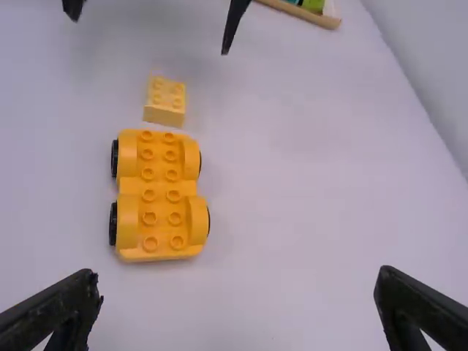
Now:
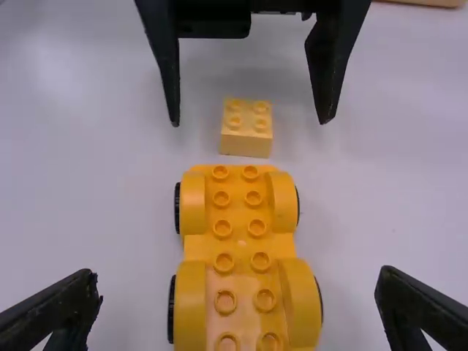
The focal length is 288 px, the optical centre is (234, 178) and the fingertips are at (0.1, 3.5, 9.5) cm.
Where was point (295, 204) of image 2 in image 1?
[198, 162]
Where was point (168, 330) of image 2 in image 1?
[111, 236]
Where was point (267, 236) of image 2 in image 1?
[178, 181]
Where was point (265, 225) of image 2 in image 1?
[177, 174]
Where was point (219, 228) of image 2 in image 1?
[146, 173]
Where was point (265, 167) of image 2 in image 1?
[179, 134]
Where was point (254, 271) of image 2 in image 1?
[168, 201]
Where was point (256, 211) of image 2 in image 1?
[172, 164]
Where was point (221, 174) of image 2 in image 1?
[147, 137]
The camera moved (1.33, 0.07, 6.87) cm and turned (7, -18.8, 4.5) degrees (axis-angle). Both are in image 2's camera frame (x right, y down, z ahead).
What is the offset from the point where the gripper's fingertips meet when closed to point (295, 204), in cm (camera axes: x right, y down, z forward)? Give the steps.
In image 1: (198, 162)
Lens distortion: small
Corrected for the turn = (198, 162) rotated by (-7, 18.8, -4.5) degrees = (294, 197)
Shift in y = 197 - 204 = -7 px, too small to triangulate
Depth by eye: about 13.6 cm
Right of the camera = (x - centre x) * depth / focal length = (295 - 234) * 13.6 / 288 = 2.9 cm
Down from the camera = (y - centre y) * depth / focal length = (204 - 178) * 13.6 / 288 = 1.2 cm
From the fingertips = (right, down, depth) - fingertips = (2.9, 1.2, 13.6) - (0.1, 3.5, 9.5) = (2.8, -2.3, 4.1) cm
If I closed now, would that point be between the fingertips? no
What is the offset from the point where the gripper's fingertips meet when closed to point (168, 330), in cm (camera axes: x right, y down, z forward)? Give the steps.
In image 1: (111, 236)
Lens distortion: small
Corrected for the turn = (111, 236) rotated by (-7, 18.8, -4.5) degrees = (216, 273)
Shift in y = 273 - 330 = -57 px
Pixels from centre = 273 - 178 = 95 px
Depth = (focal length * move down - pixels from centre * move ahead) / shift = (288 * 0.07 - 95 * 6.87) / (-57) = (20.16 - 652.65) / (-57) = -632.49 / (-57) = 11.1 cm
Right of the camera = (x - centre x) * depth / focal length = (168 - 234) * 11.1 / 288 = -2.5 cm
Down from the camera = (y - centre y) * depth / focal length = (330 - 178) * 11.1 / 288 = 5.9 cm
From the fingertips = (right, down, depth) - fingertips = (-2.5, 5.9, 11.1) - (0.1, 3.5, 9.5) = (-2.6, 2.4, 1.6) cm
If I closed now, would that point be between the fingertips? no
